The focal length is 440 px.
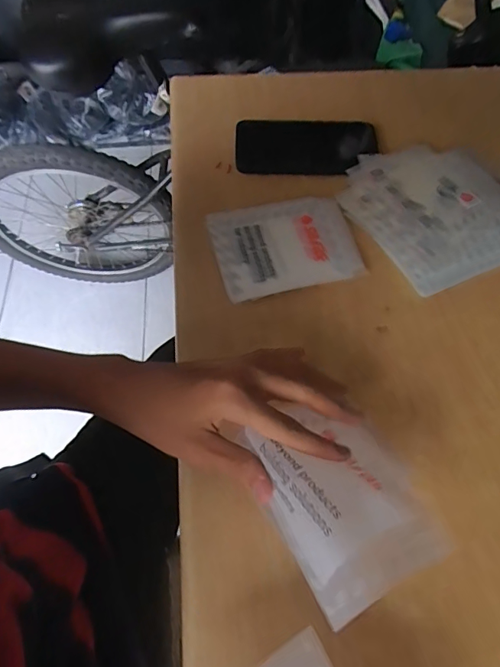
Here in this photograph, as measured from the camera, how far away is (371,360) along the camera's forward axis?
36.9 cm

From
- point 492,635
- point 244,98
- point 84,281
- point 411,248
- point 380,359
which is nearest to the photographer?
point 492,635

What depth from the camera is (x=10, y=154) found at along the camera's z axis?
0.833 meters

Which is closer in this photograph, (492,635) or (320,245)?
(492,635)

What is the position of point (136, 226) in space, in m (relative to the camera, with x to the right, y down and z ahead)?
(-0.274, -0.257, 1.058)

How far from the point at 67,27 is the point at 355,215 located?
0.502 metres

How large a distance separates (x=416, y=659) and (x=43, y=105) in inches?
70.51

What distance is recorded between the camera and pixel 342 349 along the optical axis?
37.1cm

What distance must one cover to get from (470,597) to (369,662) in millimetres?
80

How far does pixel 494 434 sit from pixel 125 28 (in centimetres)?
66.3

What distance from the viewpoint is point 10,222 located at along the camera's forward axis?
3.552 ft

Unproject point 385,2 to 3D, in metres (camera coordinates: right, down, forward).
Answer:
(0.356, -0.868, 1.150)

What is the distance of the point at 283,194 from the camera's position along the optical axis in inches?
17.86

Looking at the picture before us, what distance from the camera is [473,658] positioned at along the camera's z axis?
0.905ft

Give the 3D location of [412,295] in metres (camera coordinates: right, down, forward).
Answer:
(0.147, -0.034, 0.396)

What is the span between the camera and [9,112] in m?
1.490

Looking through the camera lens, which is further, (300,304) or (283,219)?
(283,219)

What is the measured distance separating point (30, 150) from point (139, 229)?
29.2cm

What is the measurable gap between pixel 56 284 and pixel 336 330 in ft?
3.659

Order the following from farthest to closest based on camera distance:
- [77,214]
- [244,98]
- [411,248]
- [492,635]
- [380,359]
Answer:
[77,214] → [244,98] → [411,248] → [380,359] → [492,635]

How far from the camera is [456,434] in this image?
0.342 m

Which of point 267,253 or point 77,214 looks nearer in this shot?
point 267,253

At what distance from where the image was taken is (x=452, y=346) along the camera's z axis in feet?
1.240
